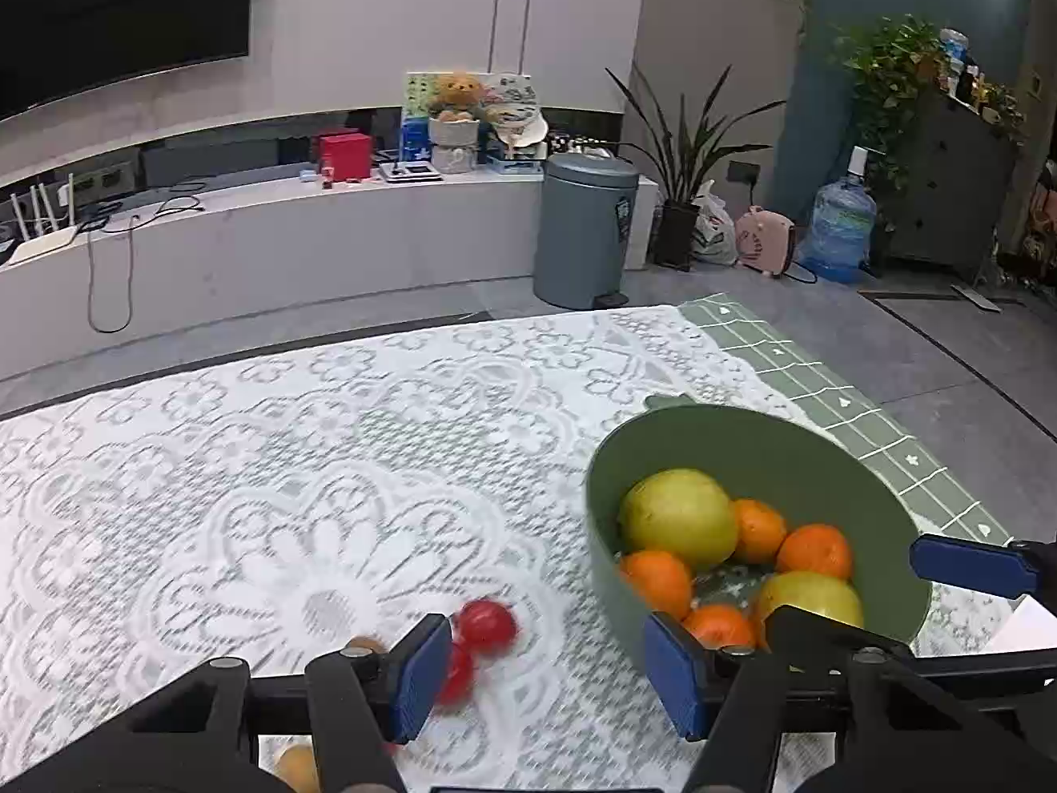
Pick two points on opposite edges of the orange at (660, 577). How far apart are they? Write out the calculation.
Real span ≈ 4.1 cm
Edge pixels: (638, 552), (689, 611)
Apparent span = √((689 − 638)² + (611 − 552)²) = 78 px
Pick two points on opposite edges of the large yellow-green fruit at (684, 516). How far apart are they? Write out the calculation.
Real span ≈ 6.9 cm
Edge pixels: (623, 499), (737, 532)
Apparent span = √((737 − 623)² + (532 − 499)²) = 119 px
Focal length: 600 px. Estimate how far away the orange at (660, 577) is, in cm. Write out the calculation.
Depth = focal length × real span ÷ apparent span = 600 × 4.1 ÷ 78 = 31.5 cm
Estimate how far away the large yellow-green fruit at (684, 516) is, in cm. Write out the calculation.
Depth = focal length × real span ÷ apparent span = 600 × 6.9 ÷ 119 = 34.8 cm
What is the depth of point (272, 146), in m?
1.39
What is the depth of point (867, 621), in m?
0.31
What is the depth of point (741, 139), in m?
1.93
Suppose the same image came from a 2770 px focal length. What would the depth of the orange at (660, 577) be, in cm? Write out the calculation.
Depth = focal length × real span ÷ apparent span = 2770 × 4.1 ÷ 78 = 145.6 cm
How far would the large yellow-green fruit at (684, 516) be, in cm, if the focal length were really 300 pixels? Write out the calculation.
Depth = focal length × real span ÷ apparent span = 300 × 6.9 ÷ 119 = 17.4 cm
